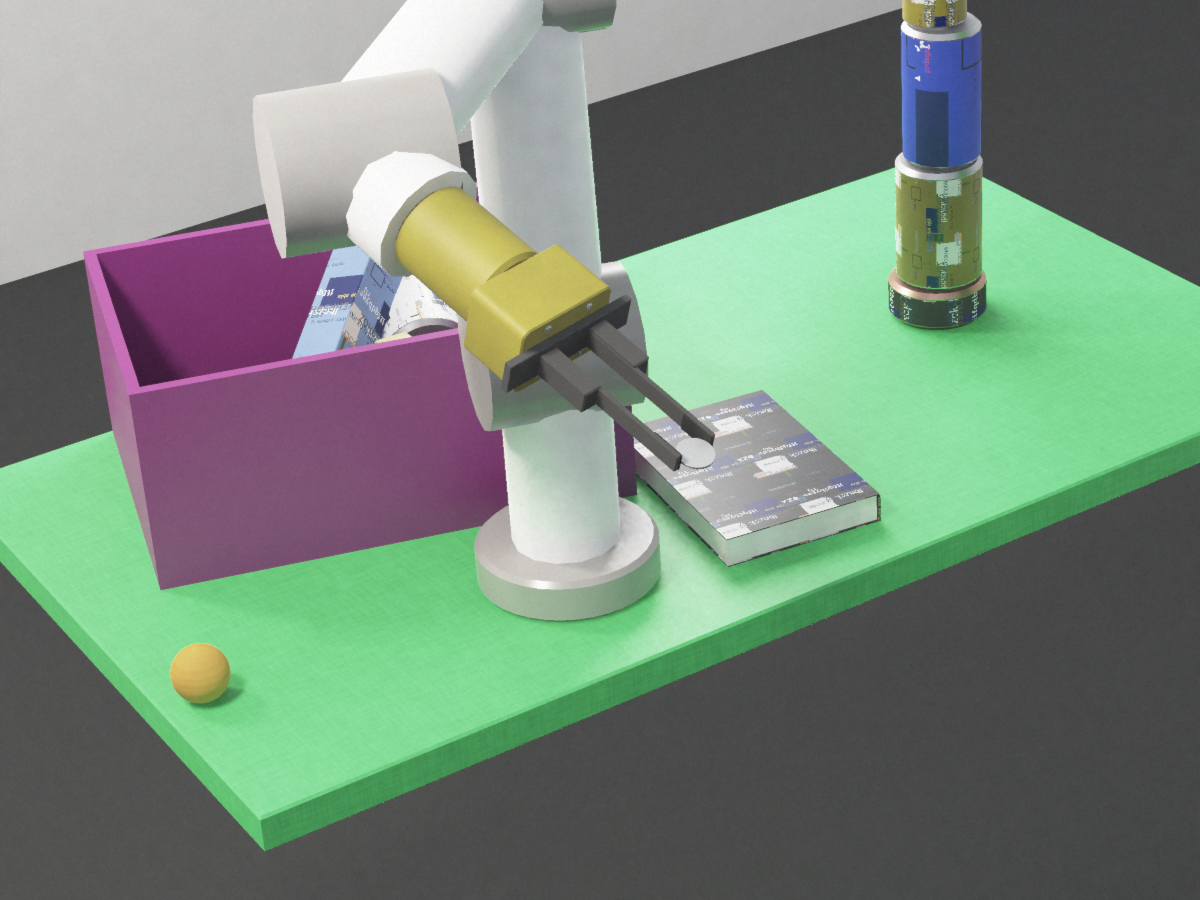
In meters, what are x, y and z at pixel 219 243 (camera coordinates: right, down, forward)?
(-0.310, -0.168, 2.382)

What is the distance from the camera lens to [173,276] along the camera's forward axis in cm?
238.4

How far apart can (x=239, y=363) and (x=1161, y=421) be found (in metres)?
0.759

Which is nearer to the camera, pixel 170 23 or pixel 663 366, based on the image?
pixel 663 366

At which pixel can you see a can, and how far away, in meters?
[938,225], 2.470 meters

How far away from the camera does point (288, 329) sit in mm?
2436

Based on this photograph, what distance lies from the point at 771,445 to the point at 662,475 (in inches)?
3.74

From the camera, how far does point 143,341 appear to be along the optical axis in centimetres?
240.4

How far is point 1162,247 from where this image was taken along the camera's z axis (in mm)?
4564

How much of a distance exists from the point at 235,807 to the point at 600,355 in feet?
1.464

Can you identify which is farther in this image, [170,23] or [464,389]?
[170,23]

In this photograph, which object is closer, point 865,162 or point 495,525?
point 495,525

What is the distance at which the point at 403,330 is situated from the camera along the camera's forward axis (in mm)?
2288

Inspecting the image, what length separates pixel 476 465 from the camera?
2.254 meters

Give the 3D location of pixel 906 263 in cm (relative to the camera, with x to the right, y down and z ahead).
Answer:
(26.2, -16.0, 250.4)

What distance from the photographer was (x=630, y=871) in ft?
10.784

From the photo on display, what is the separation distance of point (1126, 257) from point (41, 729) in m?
1.605

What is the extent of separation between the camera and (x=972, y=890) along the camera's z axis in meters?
3.221
